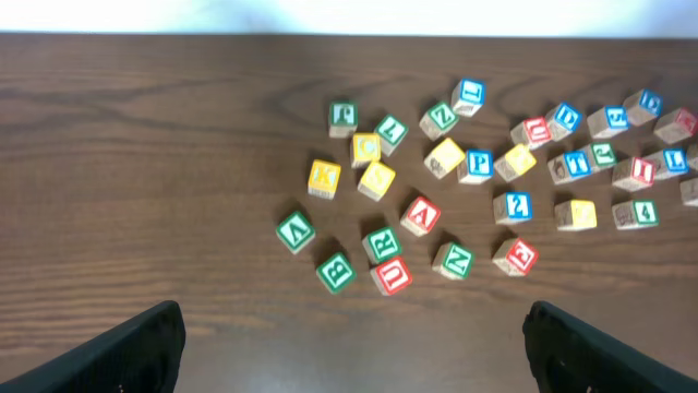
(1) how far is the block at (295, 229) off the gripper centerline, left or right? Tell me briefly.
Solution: My estimate is 2.3 in left.
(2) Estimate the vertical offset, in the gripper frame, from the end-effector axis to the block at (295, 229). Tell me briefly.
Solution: The gripper should go 4.6 in down.
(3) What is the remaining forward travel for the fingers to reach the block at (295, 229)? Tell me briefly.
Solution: Still 9.4 in.
